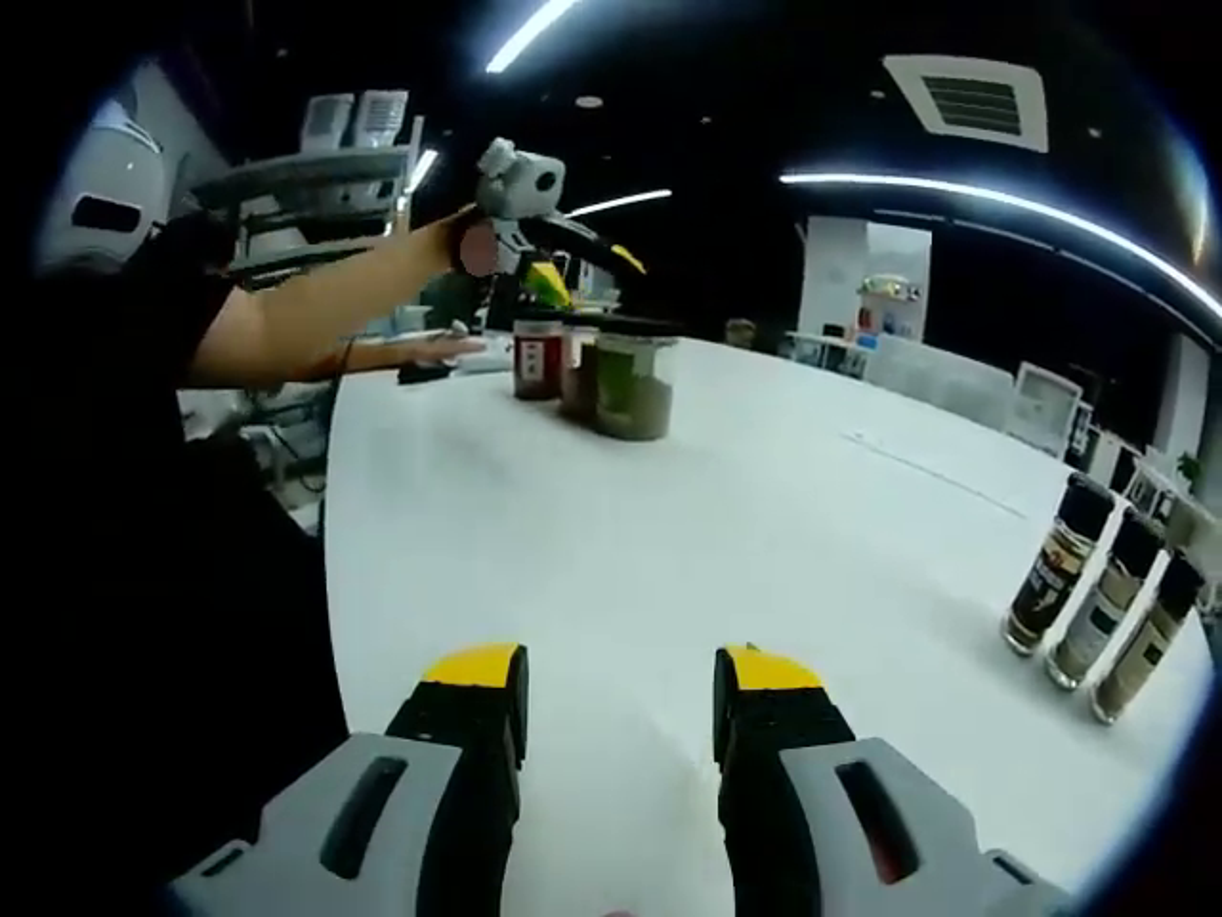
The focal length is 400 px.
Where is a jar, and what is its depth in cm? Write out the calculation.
Location: (634, 344)
Endpoints: (628, 437), (640, 319)
Span in the image = sqrt((640 - 628)^2 + (437 - 319)^2) = 119 px
Physical span: about 12.0 cm
Depth = focal length * physical span / span in the image = 400 * 12.0 / 119 = 40.3 cm
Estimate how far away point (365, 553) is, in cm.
21.3
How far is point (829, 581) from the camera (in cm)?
21.7
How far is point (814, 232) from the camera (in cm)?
416.4
